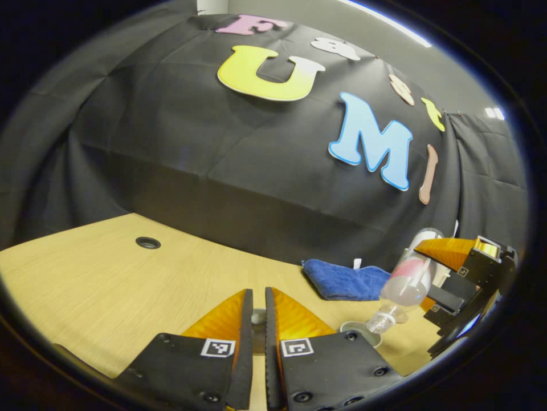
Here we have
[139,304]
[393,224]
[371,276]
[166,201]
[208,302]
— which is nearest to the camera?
[139,304]

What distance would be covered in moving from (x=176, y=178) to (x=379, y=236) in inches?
27.79

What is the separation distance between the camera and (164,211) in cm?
46.0

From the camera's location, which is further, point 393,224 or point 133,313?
point 393,224

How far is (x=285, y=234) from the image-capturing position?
0.524 metres

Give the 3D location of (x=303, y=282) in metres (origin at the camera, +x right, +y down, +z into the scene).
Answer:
(0.078, 0.217, 0.414)

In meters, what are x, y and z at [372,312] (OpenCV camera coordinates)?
(0.239, 0.275, 0.306)

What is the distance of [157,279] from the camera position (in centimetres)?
21.6

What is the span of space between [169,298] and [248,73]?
0.670 meters

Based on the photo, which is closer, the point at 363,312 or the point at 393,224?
the point at 363,312

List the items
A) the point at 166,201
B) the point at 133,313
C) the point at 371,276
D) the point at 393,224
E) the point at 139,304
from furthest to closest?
the point at 393,224 → the point at 371,276 → the point at 166,201 → the point at 139,304 → the point at 133,313

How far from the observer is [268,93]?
45.7 centimetres

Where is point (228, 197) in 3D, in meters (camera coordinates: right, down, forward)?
(-0.122, -0.024, 0.482)

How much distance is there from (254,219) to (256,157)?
19.4 cm

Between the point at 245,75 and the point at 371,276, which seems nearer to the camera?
the point at 245,75

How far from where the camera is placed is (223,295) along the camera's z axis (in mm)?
249

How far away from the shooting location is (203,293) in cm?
23.6

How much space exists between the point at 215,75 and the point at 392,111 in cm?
71.5

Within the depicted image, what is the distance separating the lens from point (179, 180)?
0.447 m

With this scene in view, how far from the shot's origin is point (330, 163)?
20.81 inches

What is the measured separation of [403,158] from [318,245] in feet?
1.714

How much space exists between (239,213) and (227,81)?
0.458m

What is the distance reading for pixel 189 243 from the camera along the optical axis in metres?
0.419
